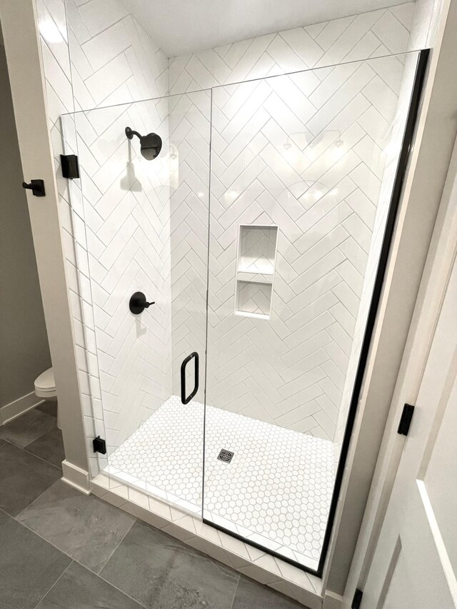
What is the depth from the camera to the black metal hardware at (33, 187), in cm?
110.9
